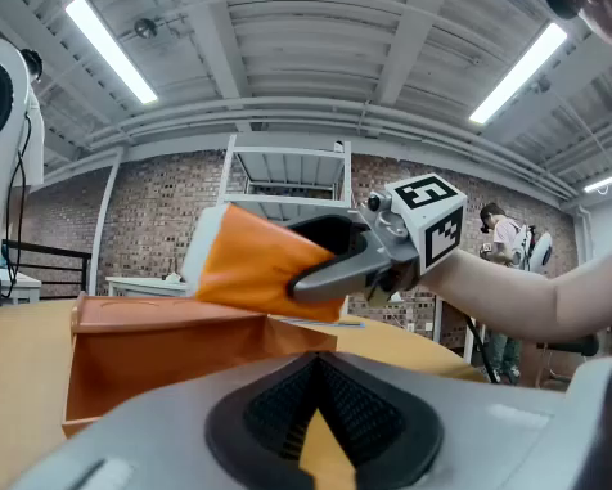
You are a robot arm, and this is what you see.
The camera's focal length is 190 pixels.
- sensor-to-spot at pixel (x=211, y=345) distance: 137 mm.
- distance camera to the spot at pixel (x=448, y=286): 204 mm.
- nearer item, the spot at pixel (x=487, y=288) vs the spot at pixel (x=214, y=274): The spot at pixel (x=214, y=274).
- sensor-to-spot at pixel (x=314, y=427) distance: 104 mm.
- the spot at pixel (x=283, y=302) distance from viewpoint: 128 mm.
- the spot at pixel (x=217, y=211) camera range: 126 mm.
